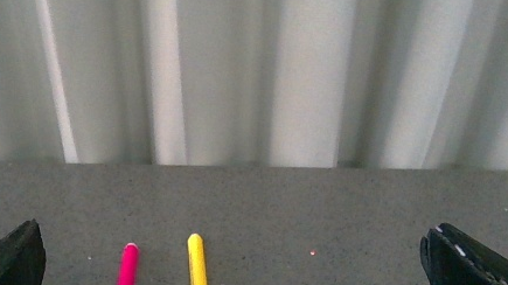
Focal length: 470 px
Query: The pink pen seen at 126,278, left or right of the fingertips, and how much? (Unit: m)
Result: From here, 0.069m to the left.
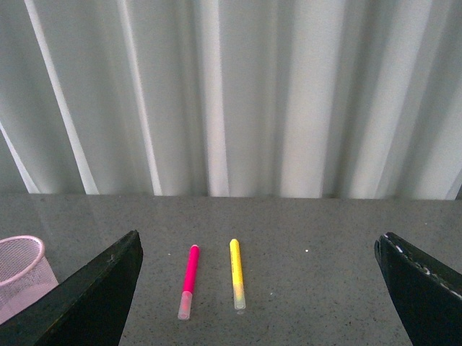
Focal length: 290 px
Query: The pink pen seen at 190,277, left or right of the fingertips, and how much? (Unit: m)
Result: From here, 0.071m to the left.
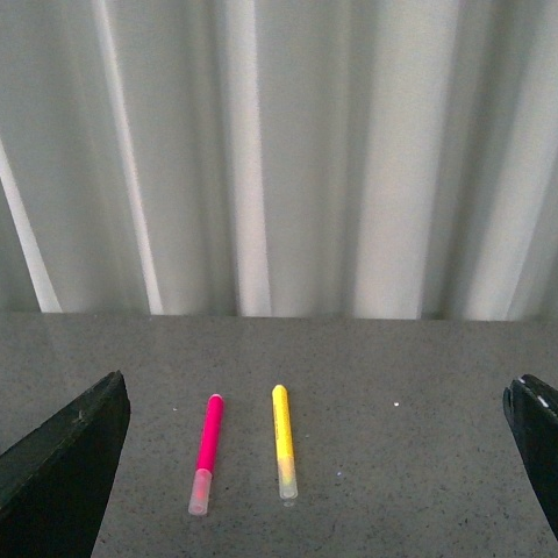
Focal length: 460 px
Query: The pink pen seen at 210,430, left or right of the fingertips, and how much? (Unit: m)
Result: From here, 0.069m to the left.
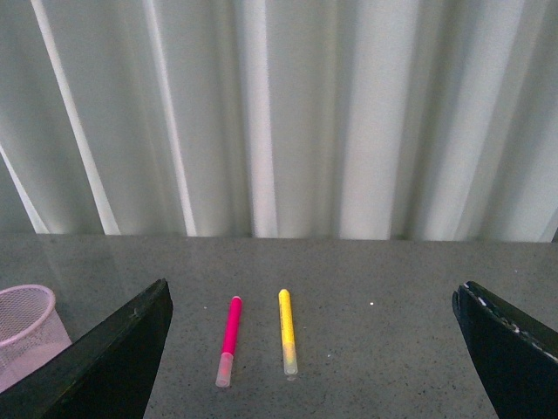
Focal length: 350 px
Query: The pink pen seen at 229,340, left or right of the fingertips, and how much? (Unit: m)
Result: From here, 0.070m to the left.
